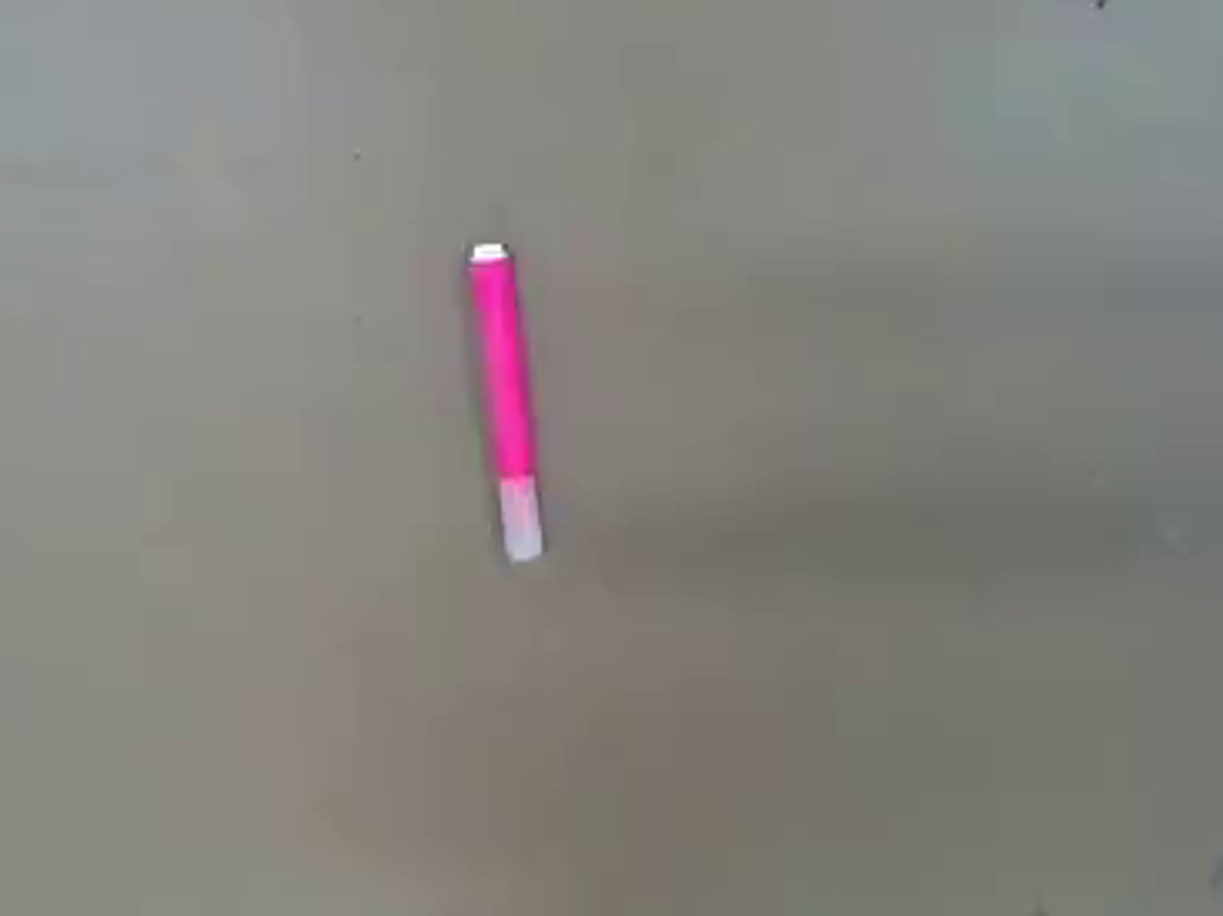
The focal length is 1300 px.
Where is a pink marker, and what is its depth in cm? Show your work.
Position in the image: (496, 282)
Endpoints: (491, 244), (525, 560)
Size in the image = √((525 - 491)² + (560 - 244)²) = 318 px
Physical size ≈ 13.4 cm
Depth = focal length · physical size / size in the image = 1300 · 13.4 / 318 = 54.8 cm
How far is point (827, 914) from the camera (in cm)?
61.4
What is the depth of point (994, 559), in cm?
56.7
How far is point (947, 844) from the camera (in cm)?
60.3
